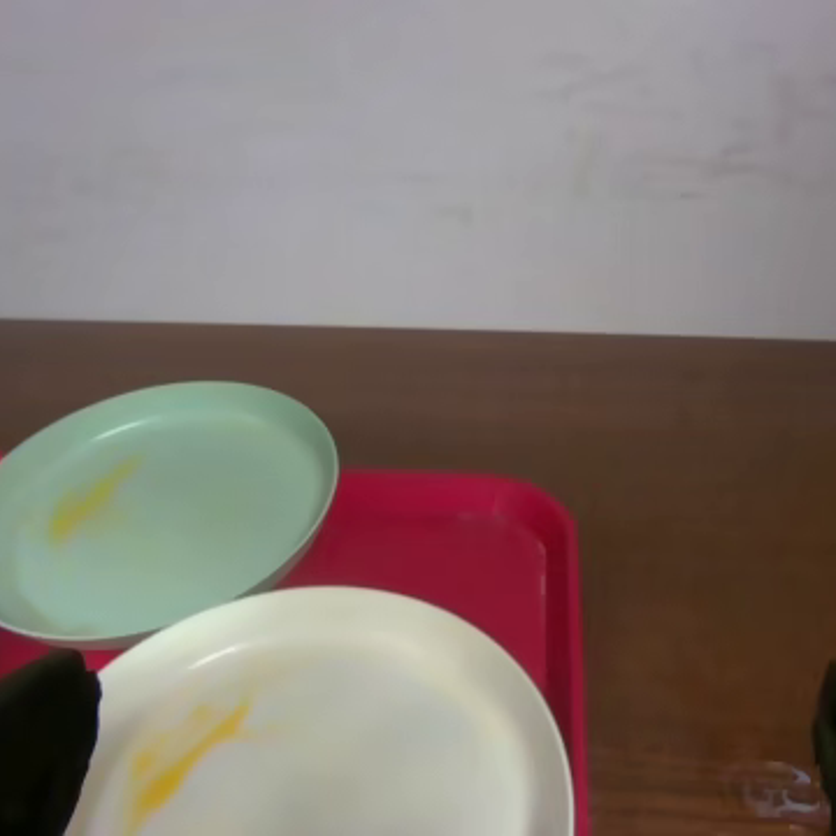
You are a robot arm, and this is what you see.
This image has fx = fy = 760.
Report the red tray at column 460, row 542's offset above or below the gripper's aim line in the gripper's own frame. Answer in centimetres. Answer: Move the gripper 15.1 cm down.
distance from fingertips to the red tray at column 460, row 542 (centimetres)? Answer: Looks like 29.7 cm.
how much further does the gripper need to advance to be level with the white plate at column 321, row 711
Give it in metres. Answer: Approx. 0.147 m.
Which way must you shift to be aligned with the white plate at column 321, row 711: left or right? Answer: Confirmed: left.
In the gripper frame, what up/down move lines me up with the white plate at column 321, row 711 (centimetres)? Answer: It's 15.6 cm down in the gripper's frame.
